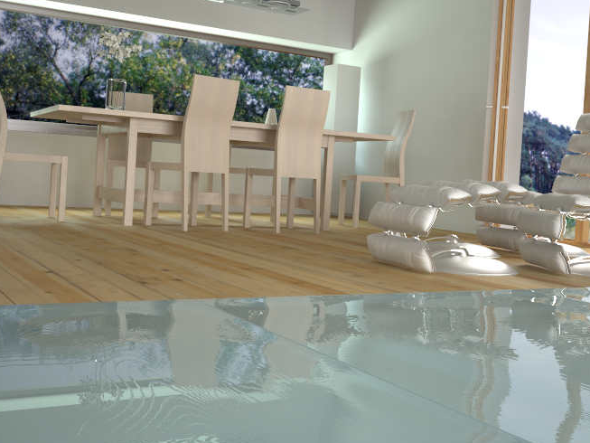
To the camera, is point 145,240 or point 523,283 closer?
point 523,283

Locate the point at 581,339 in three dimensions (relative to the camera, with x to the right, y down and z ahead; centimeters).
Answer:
(80, 33, 219)

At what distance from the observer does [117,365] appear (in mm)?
1656

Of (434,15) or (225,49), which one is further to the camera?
(225,49)

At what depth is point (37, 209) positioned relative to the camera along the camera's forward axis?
6656mm

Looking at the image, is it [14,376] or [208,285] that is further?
[208,285]

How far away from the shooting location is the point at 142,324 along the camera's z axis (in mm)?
2098

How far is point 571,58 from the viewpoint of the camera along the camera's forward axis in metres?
20.9

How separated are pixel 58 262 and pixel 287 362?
1779 millimetres

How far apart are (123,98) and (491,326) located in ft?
13.3

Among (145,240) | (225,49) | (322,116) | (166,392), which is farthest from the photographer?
(225,49)

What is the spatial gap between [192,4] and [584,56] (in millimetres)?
16076

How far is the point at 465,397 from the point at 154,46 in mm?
6949

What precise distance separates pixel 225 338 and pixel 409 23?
622cm

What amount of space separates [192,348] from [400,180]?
502 centimetres

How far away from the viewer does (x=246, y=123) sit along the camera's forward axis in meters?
5.60

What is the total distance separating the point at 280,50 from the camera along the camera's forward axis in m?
8.58

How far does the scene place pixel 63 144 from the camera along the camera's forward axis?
7.19 m

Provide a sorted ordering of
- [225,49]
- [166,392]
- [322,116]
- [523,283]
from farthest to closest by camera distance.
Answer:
1. [225,49]
2. [322,116]
3. [523,283]
4. [166,392]

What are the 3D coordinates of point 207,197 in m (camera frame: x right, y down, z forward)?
(-0.66, -0.18, 6.15)

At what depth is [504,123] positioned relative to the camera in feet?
22.1

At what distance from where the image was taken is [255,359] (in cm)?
177

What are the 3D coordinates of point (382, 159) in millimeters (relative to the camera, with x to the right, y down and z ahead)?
(882, -622, 7997)
